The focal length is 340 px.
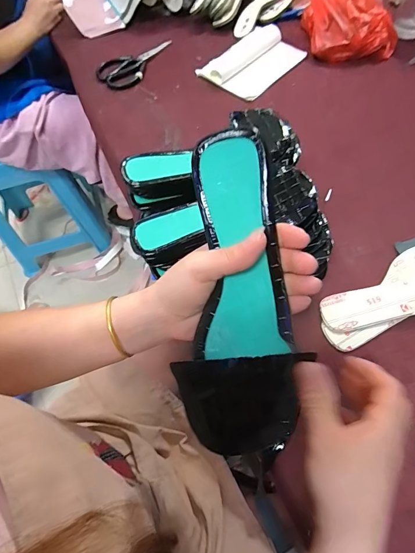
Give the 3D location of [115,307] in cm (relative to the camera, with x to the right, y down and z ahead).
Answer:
(-8.2, 2.9, 30.9)

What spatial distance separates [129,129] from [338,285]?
1.704ft

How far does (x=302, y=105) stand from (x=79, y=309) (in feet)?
2.039

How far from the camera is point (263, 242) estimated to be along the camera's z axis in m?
0.252

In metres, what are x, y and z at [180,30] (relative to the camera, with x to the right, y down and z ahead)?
(-0.060, -0.576, 0.880)

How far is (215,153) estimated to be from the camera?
0.273 metres

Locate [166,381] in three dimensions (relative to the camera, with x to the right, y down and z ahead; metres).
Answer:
(-0.065, 0.169, 0.538)

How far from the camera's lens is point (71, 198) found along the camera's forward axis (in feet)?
4.044

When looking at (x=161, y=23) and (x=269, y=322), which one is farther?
(x=161, y=23)

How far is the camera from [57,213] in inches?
60.70

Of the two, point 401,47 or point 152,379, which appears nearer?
point 152,379

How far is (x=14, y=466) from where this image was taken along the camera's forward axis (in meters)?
0.185

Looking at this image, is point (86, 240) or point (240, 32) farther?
point (86, 240)

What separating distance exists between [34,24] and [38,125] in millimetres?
215

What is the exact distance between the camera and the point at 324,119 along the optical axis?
695 mm

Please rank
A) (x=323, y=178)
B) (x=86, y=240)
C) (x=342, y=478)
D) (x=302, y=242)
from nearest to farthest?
(x=342, y=478) → (x=302, y=242) → (x=323, y=178) → (x=86, y=240)

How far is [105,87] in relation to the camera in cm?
80.2

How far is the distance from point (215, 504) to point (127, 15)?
3.389ft

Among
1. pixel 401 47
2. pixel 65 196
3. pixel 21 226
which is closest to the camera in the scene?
pixel 401 47

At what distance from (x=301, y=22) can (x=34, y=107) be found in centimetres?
68.1

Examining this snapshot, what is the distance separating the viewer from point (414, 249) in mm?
519

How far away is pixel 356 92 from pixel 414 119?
0.428ft

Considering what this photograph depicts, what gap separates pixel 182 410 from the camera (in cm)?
55.7
